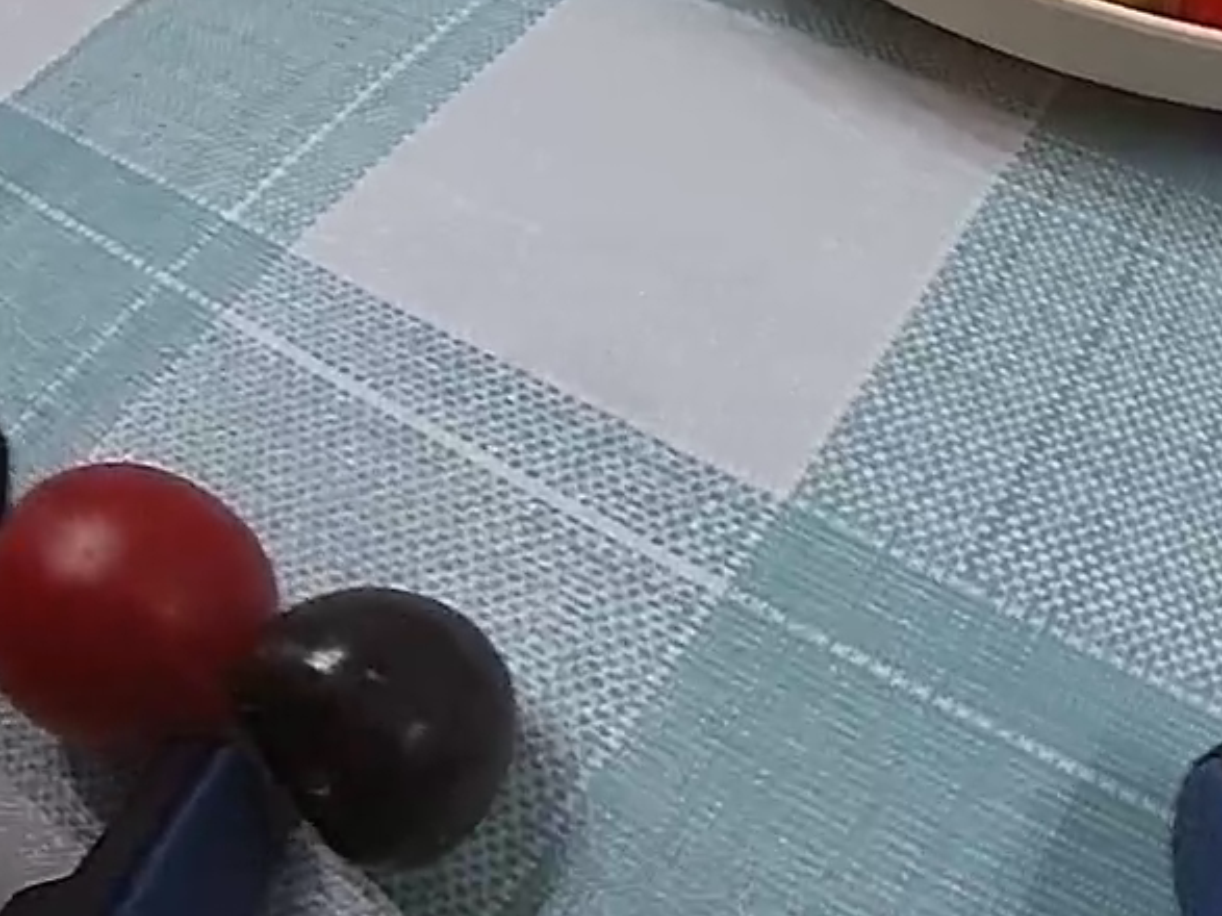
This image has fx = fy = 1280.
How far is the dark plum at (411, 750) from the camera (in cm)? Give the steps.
Physical size ≈ 2.4 cm
Edge pixels: (302, 602), (472, 833)
Apparent size = sqrt((472 - 302)^2 + (833 - 602)^2) = 287 px
Depth = focal length * physical size / apparent size = 1280 * 2.4 / 287 = 10.7 cm
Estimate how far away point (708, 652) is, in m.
0.123
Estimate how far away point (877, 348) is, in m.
0.145
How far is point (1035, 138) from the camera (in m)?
0.167
